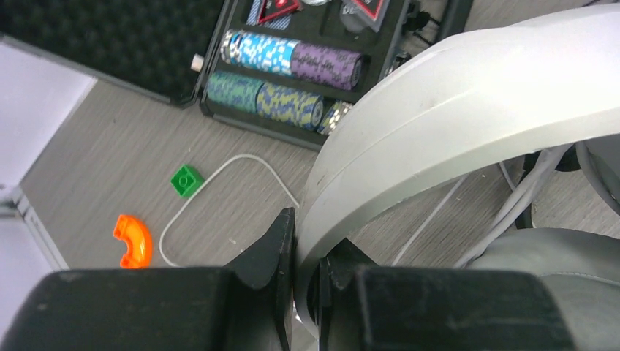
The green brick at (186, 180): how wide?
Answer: 4 centimeters wide.
